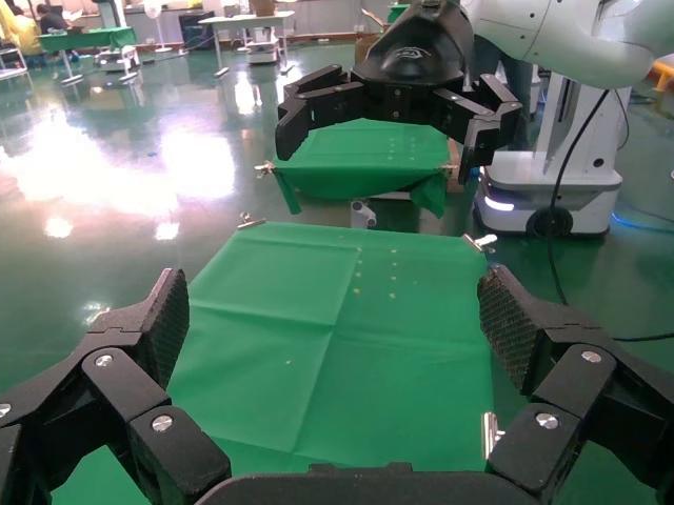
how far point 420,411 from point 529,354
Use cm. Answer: 61.6 cm
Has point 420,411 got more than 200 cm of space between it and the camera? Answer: no
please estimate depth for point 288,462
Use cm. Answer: 61.5 cm
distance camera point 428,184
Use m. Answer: 1.567 m
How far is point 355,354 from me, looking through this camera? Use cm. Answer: 79.3 cm
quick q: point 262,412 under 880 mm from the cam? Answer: yes
